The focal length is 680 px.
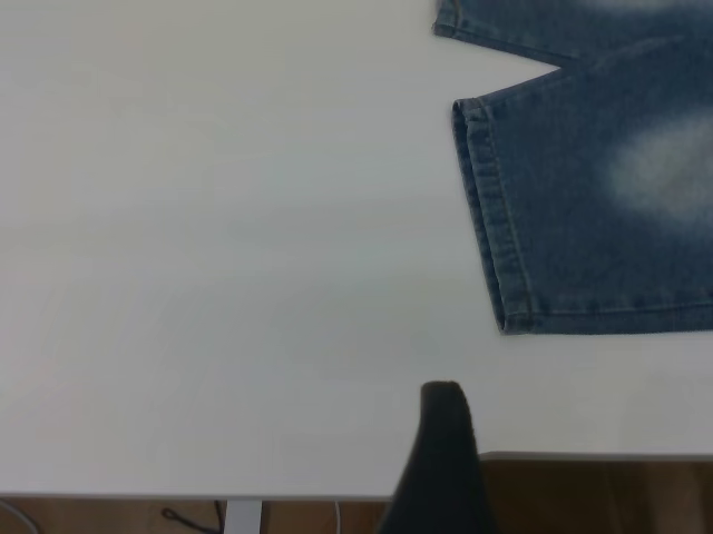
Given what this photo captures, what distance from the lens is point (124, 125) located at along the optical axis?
48.7 centimetres

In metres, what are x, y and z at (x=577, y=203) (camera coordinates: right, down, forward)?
(0.134, -0.046, 0.430)

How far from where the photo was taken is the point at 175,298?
1.395 feet

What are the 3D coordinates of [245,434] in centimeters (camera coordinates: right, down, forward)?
(-6.6, 8.9, 38.3)

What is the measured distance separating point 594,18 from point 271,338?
316mm

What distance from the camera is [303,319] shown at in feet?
1.371

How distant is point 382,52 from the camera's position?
503 millimetres

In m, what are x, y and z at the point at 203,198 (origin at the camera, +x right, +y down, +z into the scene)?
(-0.108, -0.052, 0.458)

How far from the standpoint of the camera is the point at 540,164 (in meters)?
0.443

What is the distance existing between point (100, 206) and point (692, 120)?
15.46 inches

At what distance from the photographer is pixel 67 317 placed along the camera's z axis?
1.388 feet

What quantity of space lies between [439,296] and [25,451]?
25.5 centimetres

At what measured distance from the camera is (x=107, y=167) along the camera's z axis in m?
0.472

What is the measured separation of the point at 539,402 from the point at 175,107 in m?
0.320

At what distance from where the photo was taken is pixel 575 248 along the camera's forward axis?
417 millimetres

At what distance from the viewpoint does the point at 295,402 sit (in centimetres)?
39.1

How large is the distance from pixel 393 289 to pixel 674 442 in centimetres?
17.7

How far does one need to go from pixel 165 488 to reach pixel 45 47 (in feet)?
1.138
